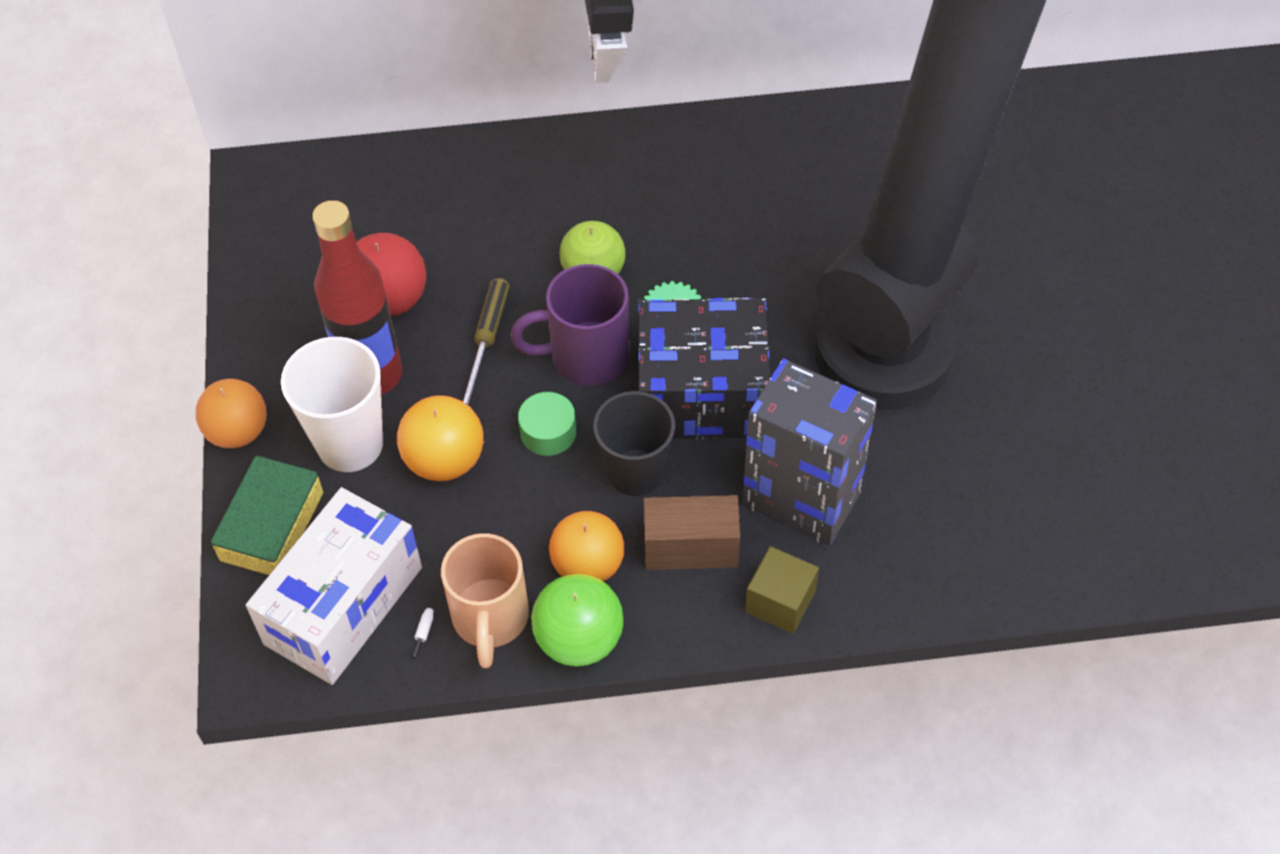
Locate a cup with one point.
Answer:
(334,390)

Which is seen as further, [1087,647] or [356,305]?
[1087,647]

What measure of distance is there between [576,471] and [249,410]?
0.991 ft

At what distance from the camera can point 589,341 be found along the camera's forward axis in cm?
156.4

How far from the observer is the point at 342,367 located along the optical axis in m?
1.548

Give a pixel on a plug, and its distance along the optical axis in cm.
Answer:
(423, 630), 147.4 cm

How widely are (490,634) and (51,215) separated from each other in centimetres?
171.3

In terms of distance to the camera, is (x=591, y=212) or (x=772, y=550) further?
(x=591, y=212)

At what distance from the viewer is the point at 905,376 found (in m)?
1.581

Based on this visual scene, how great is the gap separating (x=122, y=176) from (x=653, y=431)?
1661 millimetres

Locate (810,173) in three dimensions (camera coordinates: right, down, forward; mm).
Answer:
(176, -261, 1764)

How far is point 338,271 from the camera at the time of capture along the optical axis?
1480 mm

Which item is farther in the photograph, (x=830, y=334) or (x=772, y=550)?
(x=830, y=334)

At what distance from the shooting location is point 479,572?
1.493m

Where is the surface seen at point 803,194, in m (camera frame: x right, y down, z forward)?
(0.167, -0.238, 1.749)

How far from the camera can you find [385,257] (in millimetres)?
1617

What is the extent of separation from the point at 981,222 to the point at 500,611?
2.155 feet

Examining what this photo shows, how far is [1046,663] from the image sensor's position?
237.3cm

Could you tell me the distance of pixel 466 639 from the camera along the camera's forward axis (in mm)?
1474
